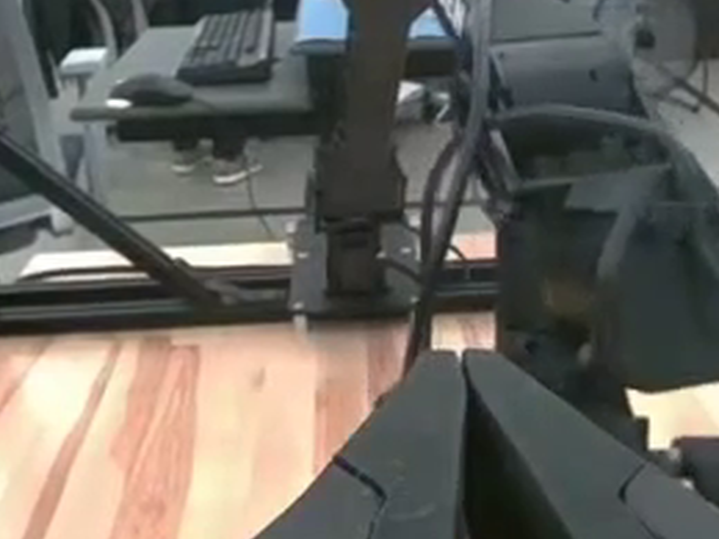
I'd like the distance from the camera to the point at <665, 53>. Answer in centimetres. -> 440.4 cm
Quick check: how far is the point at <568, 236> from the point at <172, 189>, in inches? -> 126.7 in
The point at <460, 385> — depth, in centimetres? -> 9.4 cm
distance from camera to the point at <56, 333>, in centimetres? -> 85.5 cm
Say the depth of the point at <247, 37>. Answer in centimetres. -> 153.9 cm
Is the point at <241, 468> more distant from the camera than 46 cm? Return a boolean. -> true
